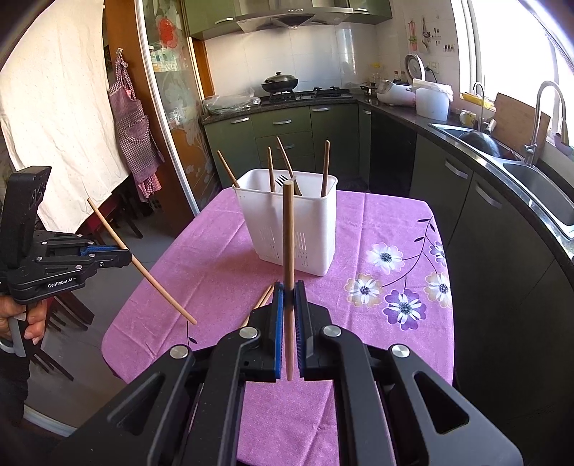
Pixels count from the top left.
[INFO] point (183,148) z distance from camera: 132.4 centimeters
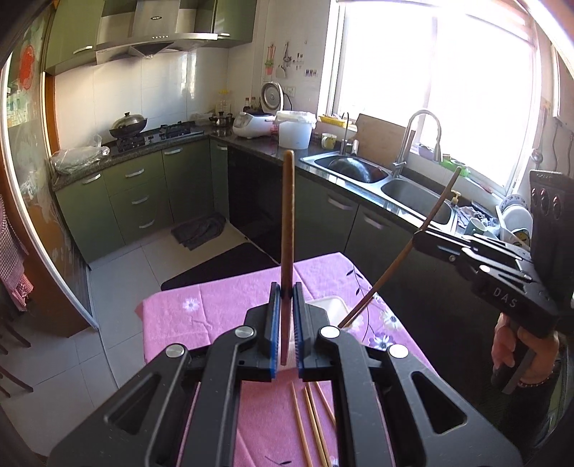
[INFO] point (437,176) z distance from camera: 101.5 centimeters
